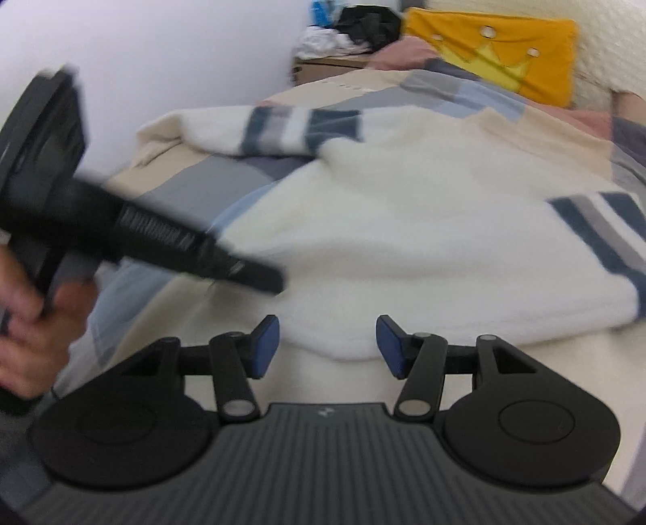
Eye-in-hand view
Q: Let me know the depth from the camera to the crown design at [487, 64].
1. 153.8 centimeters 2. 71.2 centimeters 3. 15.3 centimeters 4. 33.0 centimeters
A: 2
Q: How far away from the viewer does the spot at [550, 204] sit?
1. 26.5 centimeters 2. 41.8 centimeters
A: 1
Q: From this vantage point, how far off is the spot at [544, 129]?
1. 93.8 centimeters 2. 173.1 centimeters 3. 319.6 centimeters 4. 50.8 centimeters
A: 4
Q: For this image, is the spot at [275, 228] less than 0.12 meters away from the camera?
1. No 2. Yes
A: 1
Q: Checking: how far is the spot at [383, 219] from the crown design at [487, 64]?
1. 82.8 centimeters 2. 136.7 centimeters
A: 1
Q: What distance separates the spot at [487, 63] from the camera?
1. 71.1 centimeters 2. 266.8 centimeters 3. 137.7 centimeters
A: 1
